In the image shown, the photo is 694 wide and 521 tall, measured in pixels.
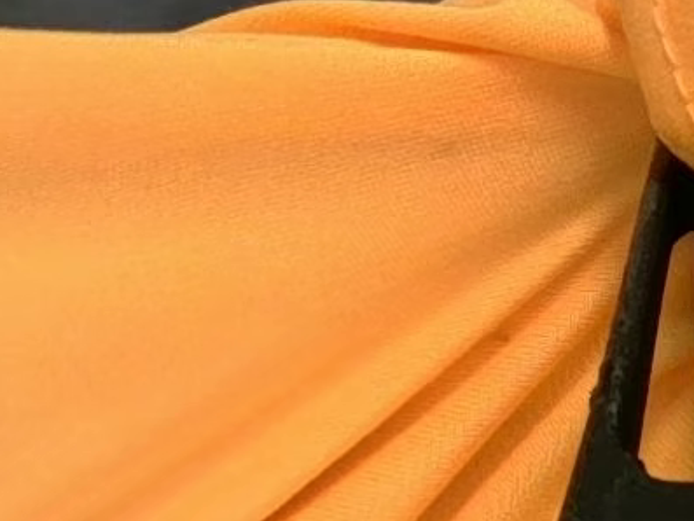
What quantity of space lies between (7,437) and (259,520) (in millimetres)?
32

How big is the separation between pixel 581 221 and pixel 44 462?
71 millimetres

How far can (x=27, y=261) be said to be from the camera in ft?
0.511

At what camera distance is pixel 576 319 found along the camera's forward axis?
0.143 meters

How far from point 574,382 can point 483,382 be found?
0.45 inches

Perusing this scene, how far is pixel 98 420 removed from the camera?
154mm

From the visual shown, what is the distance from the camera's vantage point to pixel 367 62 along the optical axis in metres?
0.141

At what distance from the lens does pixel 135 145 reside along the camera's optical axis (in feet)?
0.493

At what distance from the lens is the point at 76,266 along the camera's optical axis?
0.507 feet

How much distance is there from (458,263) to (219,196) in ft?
0.100

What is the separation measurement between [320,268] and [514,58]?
0.036 metres

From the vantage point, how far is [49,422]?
0.155 m

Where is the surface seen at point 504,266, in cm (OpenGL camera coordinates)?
(2.0, -0.1, -14.3)

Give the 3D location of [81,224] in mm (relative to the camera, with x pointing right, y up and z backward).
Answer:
(-31, 5, -154)

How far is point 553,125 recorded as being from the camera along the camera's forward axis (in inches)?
5.44

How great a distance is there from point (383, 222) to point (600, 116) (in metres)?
0.030

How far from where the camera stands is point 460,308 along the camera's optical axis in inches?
5.70

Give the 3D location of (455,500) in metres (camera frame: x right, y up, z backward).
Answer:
(0.014, -0.030, -0.149)
